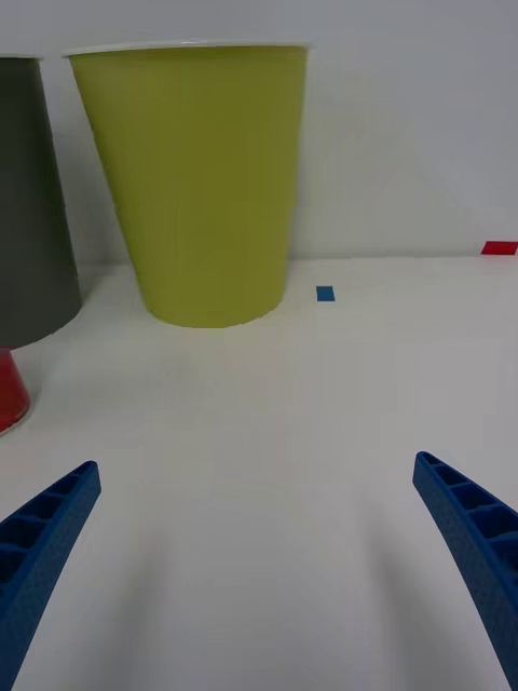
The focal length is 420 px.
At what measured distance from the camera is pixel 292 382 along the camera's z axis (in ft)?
1.110

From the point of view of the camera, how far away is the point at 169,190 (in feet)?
1.088

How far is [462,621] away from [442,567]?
0.082ft

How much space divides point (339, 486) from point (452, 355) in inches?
7.00

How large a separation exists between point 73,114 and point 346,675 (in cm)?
53.7

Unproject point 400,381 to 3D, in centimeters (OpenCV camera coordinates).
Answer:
(11.4, 2.8, 33.6)

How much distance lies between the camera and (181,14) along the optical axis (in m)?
0.407

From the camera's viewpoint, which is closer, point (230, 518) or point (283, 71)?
point (230, 518)

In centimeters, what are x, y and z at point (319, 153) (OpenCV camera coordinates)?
(7.1, -21.8, 47.6)

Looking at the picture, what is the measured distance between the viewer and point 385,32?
16.21 inches

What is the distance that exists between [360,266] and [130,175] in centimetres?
30.1

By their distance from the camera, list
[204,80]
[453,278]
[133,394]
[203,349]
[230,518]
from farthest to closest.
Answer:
[453,278] → [203,349] → [133,394] → [204,80] → [230,518]

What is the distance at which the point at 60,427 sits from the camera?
305 millimetres

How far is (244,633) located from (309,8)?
0.505 m

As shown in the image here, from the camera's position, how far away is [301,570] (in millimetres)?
213

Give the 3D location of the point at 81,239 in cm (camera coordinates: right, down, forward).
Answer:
(-22.5, -13.7, 53.7)

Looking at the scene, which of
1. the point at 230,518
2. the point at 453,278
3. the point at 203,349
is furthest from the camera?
the point at 453,278

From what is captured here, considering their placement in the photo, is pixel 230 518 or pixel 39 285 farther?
pixel 39 285

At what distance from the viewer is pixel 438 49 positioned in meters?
0.419

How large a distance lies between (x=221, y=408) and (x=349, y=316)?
176mm

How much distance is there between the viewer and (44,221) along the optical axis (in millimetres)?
377

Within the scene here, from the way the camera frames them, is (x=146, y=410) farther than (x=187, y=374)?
No

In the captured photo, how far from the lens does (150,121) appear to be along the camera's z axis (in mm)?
300
